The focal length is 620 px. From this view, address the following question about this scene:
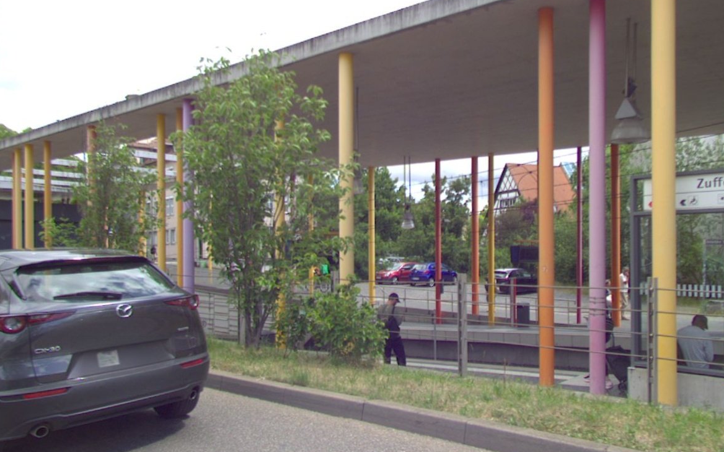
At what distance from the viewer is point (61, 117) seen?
21.1m

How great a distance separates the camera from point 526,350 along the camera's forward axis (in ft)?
67.3

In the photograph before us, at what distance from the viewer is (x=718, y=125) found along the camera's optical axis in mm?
17840

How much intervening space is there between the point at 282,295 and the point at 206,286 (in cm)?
304

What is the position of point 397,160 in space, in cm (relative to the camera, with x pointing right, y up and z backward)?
(155, 275, -2673)

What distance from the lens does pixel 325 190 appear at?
7.56 m

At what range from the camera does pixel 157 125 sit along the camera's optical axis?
17.7 m

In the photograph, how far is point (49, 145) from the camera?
23.2 m

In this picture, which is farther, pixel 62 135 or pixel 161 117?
pixel 62 135

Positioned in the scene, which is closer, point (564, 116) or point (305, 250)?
point (305, 250)

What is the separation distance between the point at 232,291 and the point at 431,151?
66.3 ft

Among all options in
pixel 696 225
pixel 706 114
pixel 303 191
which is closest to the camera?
pixel 303 191

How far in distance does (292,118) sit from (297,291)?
234 centimetres

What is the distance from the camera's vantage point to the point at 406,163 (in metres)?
28.0

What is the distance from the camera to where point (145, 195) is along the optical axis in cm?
1086

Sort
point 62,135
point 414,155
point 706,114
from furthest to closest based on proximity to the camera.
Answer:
1. point 414,155
2. point 62,135
3. point 706,114

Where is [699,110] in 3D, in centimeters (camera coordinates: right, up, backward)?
(878, 293, -1605)

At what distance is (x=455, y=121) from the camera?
1818 centimetres

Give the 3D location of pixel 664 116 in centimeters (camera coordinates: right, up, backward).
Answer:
(377, 132, -768)

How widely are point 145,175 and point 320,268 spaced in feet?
16.6

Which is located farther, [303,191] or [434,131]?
[434,131]

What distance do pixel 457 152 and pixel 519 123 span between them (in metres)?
6.12

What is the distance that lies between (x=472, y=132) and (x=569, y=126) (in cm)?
297
